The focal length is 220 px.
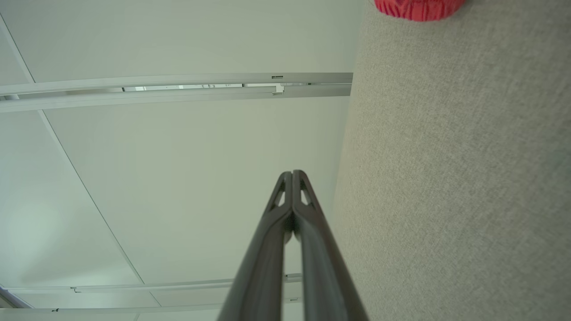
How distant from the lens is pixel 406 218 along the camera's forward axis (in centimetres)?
20.6

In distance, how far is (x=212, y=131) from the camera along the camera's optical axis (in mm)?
703

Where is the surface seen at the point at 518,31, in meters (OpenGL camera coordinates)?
(0.119, 0.066, -0.104)

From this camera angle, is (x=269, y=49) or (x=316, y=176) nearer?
(x=269, y=49)

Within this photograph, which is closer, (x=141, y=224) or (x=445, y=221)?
(x=445, y=221)

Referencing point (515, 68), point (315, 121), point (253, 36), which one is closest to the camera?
point (515, 68)

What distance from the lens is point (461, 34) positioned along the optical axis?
0.138 m

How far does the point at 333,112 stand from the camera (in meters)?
0.713

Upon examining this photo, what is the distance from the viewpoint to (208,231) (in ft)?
2.975

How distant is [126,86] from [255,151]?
1.391 feet

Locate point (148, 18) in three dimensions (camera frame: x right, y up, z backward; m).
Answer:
(-0.357, 0.372, -0.554)

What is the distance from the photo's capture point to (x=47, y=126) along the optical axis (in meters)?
0.644

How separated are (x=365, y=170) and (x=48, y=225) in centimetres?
122.8

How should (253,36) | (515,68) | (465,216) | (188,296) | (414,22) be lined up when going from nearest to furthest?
(515,68), (465,216), (414,22), (253,36), (188,296)

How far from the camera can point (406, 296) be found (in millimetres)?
207

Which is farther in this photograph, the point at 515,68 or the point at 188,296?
the point at 188,296

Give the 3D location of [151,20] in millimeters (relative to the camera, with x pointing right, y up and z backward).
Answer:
(-351, 369, -555)

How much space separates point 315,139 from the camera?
2.475 feet

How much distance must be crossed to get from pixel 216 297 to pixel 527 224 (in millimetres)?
1335

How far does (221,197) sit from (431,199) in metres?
0.755

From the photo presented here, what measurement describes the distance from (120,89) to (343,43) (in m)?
0.654

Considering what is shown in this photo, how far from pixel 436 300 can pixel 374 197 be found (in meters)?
0.119

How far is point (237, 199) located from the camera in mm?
842
